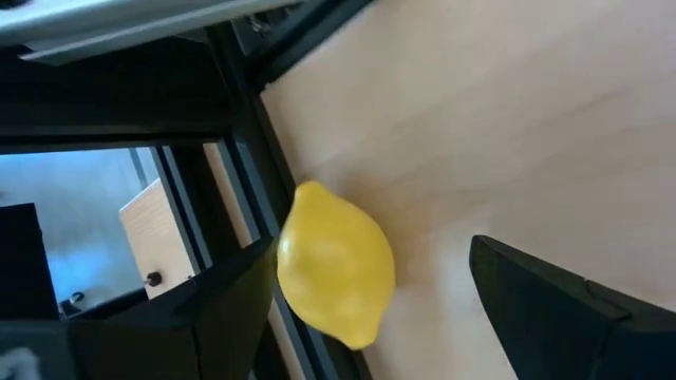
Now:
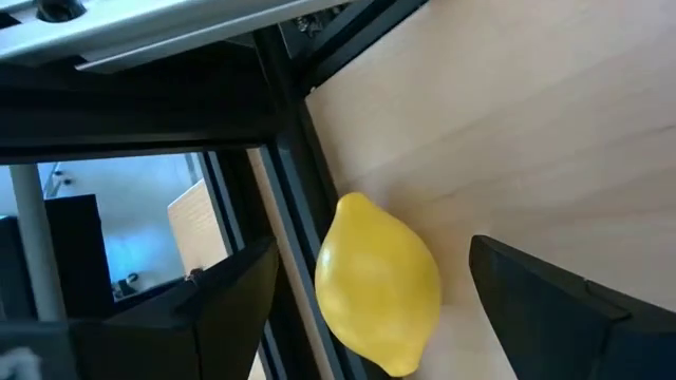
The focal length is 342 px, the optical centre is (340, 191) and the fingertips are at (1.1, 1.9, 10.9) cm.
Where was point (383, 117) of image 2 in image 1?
[336, 110]
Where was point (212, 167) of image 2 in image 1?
[168, 163]
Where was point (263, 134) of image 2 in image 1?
[220, 128]
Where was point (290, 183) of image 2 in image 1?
[250, 178]
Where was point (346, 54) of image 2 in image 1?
[299, 51]
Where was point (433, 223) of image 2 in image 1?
[387, 207]
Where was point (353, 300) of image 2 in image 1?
[314, 282]
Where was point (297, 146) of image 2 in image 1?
[254, 140]
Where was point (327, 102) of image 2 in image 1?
[283, 97]
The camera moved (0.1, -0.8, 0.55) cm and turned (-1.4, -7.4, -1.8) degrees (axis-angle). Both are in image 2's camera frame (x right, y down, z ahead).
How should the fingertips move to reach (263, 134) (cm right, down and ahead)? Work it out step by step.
Same point in image 1: (220, 128)
Lens distortion: small
With the camera's turn undone = (220, 128) rotated by (1.4, 7.4, 1.8) degrees = (269, 119)
Disparity in y = 119 - 134 = -15 px
Pixels from centre = 119 - 191 = -72 px
Depth = (focal length * move down - pixels from centre * move ahead) / disparity = (342 * (-0.8) - (-72) * 0.55) / (-15) = (-273.6 - (-39.6)) / (-15) = -234 / (-15) = 15.6 cm
Right of the camera = (x - centre x) * depth / focal length = (263 - 340) * 15.6 / 342 = -3.5 cm
Down from the camera = (y - centre y) * depth / focal length = (134 - 191) * 15.6 / 342 = -2.6 cm
Offset = (right, down, depth) - fingertips = (-3.5, -2.6, 15.6) - (1.1, 1.9, 10.9) = (-4.6, -4.5, 4.7) cm
Is that point where the fingertips would close? no
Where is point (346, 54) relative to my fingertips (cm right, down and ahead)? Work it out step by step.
Same point in image 1: (299, 51)
Lens distortion: small, but the parallax is too slight for a reliable depth
Depth by eye ≈ 13.5 cm
Right of the camera = (x - centre x) * depth / focal length = (346 - 340) * 13.5 / 342 = 0.2 cm
Down from the camera = (y - centre y) * depth / focal length = (54 - 191) * 13.5 / 342 = -5.4 cm
Offset = (right, down, depth) - fingertips = (0.2, -5.4, 13.5) - (1.1, 1.9, 10.9) = (-0.9, -7.3, 2.6) cm
Is that point where the fingertips would close? no
